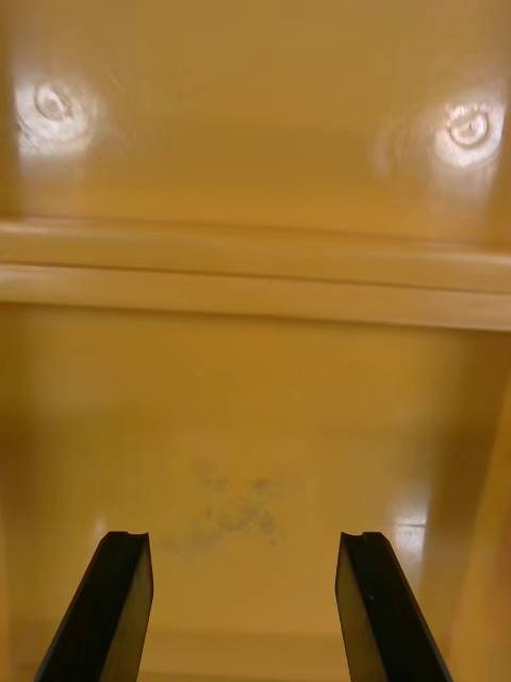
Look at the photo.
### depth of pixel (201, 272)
The distance between the lens and pixel (201, 272) is 16.3 cm.

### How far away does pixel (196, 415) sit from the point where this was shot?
The photo places pixel (196, 415) at a depth of 24.6 cm.

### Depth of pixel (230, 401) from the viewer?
The range from the camera to pixel (230, 401) is 24.4 cm.

